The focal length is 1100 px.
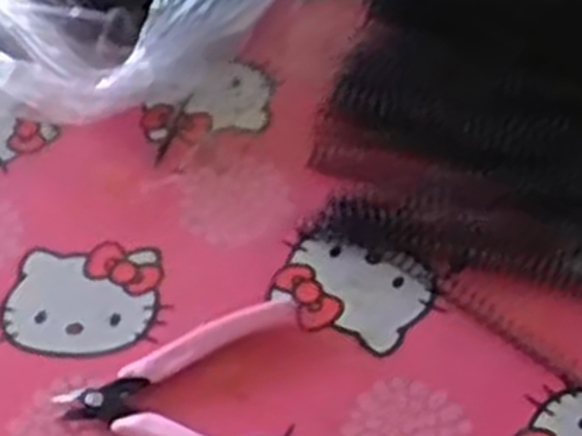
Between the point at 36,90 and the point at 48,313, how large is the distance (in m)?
0.146

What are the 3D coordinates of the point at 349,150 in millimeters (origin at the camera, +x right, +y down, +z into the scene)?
(33, -39, 627)

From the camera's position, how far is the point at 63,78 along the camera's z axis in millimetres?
645

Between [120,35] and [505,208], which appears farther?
[120,35]

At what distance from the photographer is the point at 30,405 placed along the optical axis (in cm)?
53.2

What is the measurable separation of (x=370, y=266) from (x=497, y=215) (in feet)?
0.250

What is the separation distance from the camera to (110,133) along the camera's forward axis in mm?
658

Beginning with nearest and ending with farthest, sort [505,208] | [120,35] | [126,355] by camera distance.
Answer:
[126,355]
[505,208]
[120,35]

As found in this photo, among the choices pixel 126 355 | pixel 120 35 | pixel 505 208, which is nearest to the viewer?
pixel 126 355

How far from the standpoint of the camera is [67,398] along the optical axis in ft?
1.746

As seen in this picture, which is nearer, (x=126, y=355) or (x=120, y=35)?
(x=126, y=355)

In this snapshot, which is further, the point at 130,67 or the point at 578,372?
the point at 130,67

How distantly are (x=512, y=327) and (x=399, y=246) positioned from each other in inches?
2.93

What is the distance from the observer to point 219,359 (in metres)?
0.542

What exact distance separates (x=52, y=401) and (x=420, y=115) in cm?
26.3

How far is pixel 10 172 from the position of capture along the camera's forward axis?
2.073 ft

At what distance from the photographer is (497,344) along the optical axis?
0.559 m

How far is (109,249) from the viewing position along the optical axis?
1.954ft

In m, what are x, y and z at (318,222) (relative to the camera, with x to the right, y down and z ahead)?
(0.015, 0.003, 0.604)

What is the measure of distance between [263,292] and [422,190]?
0.108m

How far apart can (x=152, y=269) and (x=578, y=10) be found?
0.987ft

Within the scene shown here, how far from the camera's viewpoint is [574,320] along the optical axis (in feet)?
1.864

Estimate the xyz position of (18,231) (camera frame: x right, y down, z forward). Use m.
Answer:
(-0.150, 0.007, 0.600)
